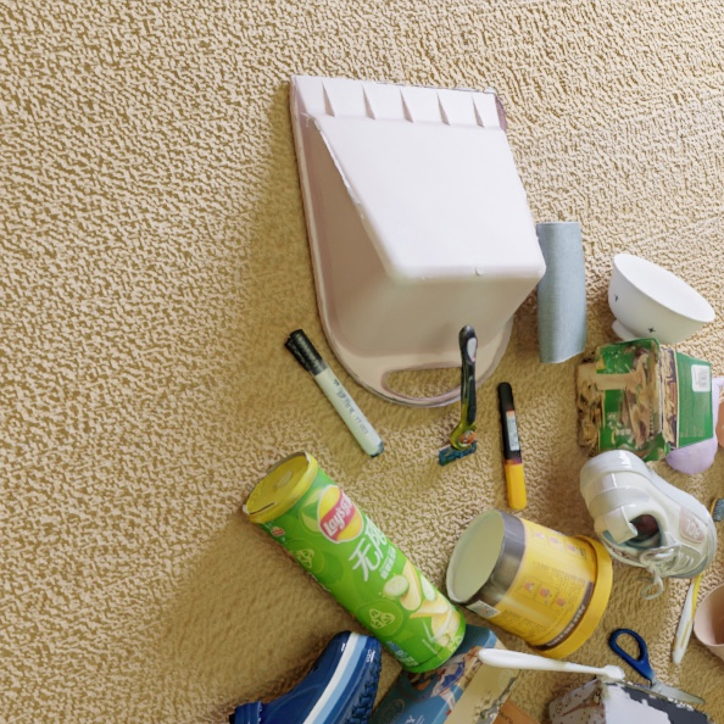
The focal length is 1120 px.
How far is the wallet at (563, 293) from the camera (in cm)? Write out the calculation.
Opposite edges: (560, 221), (562, 362)
Actual span parallel to the image plane: about 13.5 cm
Apparent span = sqrt((562 - 560)^2 + (362 - 221)^2) = 141 px
Distance = focal length * actual span / apparent span = 1120 * 13.5 / 141 = 107.2 cm
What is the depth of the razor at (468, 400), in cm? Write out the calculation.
Opposite edges: (470, 325), (447, 464)
Actual span parallel to the image plane: about 12.6 cm
Apparent span = sqrt((470 - 447)^2 + (464 - 325)^2) = 141 px
Distance = focal length * actual span / apparent span = 1120 * 12.6 / 141 = 100.1 cm
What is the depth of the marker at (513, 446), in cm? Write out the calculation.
Opposite edges: (504, 382), (518, 510)
Actual span parallel to the image plane: about 12.5 cm
Apparent span = sqrt((518 - 504)^2 + (510 - 382)^2) = 129 px
Distance = focal length * actual span / apparent span = 1120 * 12.5 / 129 = 108.5 cm
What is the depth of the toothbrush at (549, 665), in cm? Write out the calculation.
Opposite edges: (476, 655), (624, 674)
Actual span parallel to the image plane: about 13.5 cm
Apparent span = sqrt((624 - 476)^2 + (674 - 655)^2) = 149 px
Distance = focal length * actual span / apparent span = 1120 * 13.5 / 149 = 101.5 cm
